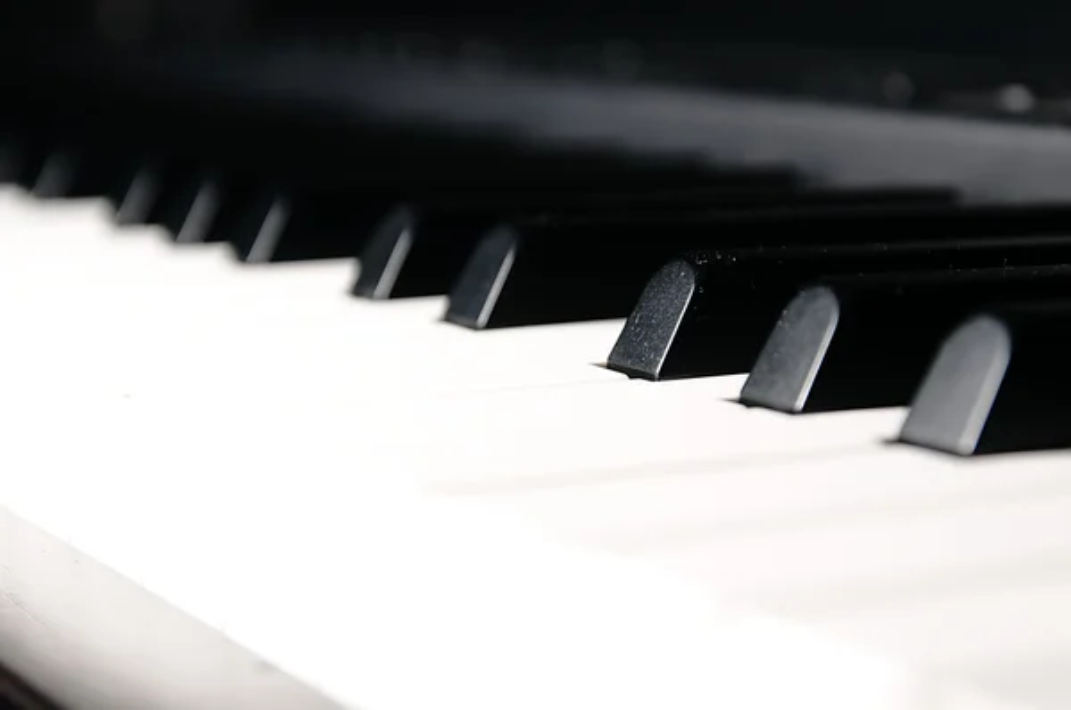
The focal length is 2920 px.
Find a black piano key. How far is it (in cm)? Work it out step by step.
Pixel: (472, 216)
Opposite edges: (365, 254), (954, 195)
Size in pixels = sqrt((954 - 365)**2 + (254 - 195)**2) = 592 px
Real size ~ 7.8 cm
Depth = focal length * real size / size in pixels = 2920 * 7.8 / 592 = 38.5 cm
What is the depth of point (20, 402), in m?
0.32
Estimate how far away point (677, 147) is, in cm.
45.8
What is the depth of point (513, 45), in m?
0.50
